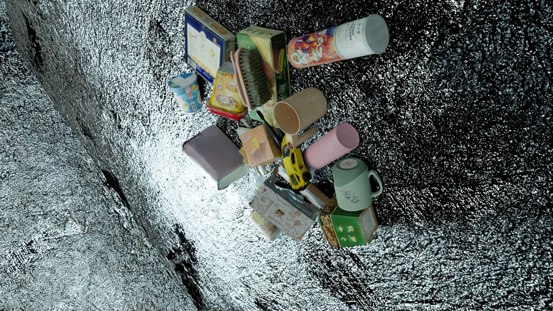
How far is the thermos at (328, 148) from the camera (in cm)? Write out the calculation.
Opposite edges: (305, 162), (357, 130)
Real size parallel to the image plane ≈ 14.9 cm
Size in pixels = √((357 - 305)² + (162 - 130)²) = 61 px
Focal length ≈ 400 px
Distance from the camera = focal length · real size / size in pixels = 400 · 14.9 / 61 = 97.7 cm
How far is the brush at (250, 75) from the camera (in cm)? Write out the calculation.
Opposite edges: (240, 47), (259, 106)
Real size parallel to the image plane ≈ 14.8 cm
Size in pixels = √((259 - 240)² + (106 - 47)²) = 62 px
Distance from the camera = focal length · real size / size in pixels = 400 · 14.8 / 62 = 95.5 cm
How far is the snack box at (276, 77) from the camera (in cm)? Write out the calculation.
Opposite edges: (244, 29), (275, 126)
Real size parallel to the image plane ≈ 26.0 cm
Size in pixels = √((275 - 244)² + (126 - 29)²) = 102 px
Distance from the camera = focal length · real size / size in pixels = 400 · 26.0 / 102 = 102.0 cm
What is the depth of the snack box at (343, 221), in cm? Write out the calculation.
Opposite edges: (318, 220), (377, 220)
Real size parallel to the image plane ≈ 14.8 cm
Size in pixels = 377 - 318 = 59 px
Distance from the camera = focal length · real size / size in pixels = 400 · 14.8 / 59 = 100.3 cm
